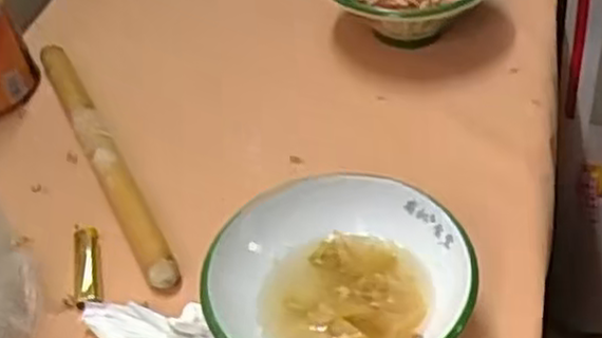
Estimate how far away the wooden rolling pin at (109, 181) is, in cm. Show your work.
Endpoints: (47, 45), (172, 292)
Real size: about 25.9 cm
Apparent size = sqrt((172 - 47)^2 + (292 - 45)^2) = 277 px
Focal length: about 800 px
Distance from the camera = focal length * real size / apparent size = 800 * 25.9 / 277 = 74.8 cm
